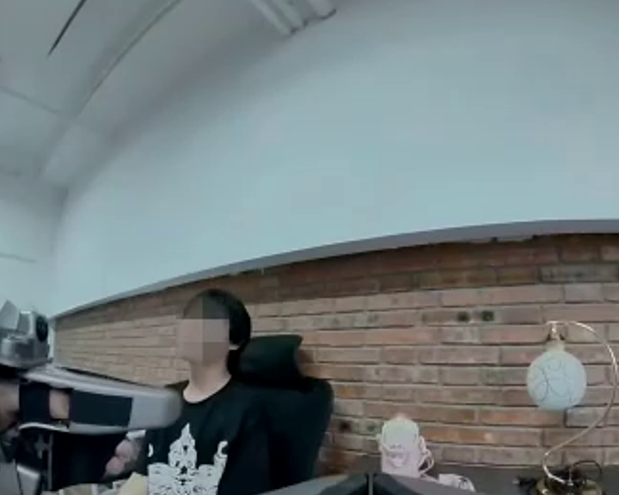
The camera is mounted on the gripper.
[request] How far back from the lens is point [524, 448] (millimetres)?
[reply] About 494 mm.
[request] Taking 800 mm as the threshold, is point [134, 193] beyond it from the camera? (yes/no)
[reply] Yes.
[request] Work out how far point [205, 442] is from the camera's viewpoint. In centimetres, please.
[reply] About 67.1 cm.
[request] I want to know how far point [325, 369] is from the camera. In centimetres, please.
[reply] About 90.3 cm.
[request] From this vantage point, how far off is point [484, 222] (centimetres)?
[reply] About 65.8 cm.
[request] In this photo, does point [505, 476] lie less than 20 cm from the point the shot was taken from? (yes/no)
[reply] No.
